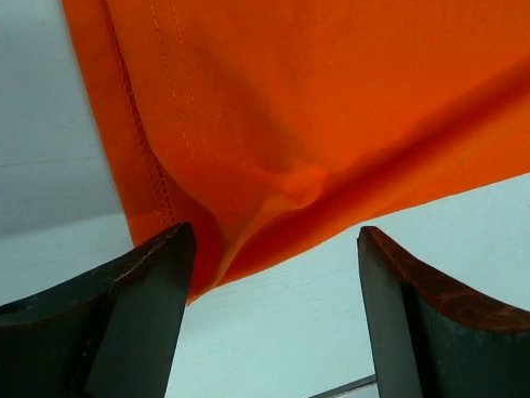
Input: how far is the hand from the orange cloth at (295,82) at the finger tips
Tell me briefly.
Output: roughly 5.5 cm
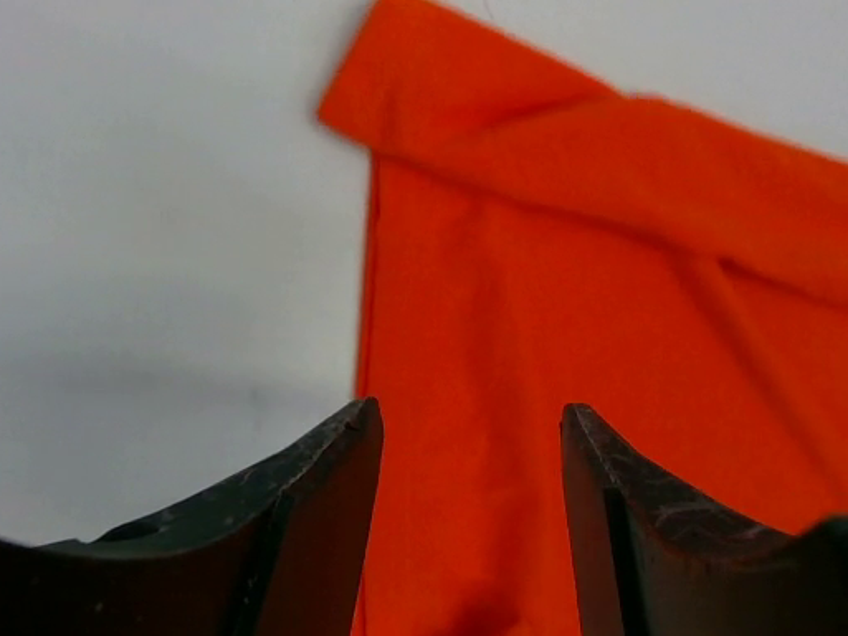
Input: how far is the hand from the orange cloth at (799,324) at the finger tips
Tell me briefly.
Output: roughly 22.5 cm
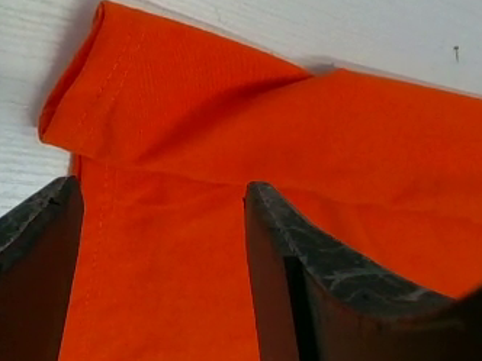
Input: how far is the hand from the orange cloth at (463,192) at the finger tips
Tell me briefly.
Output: roughly 27.2 cm
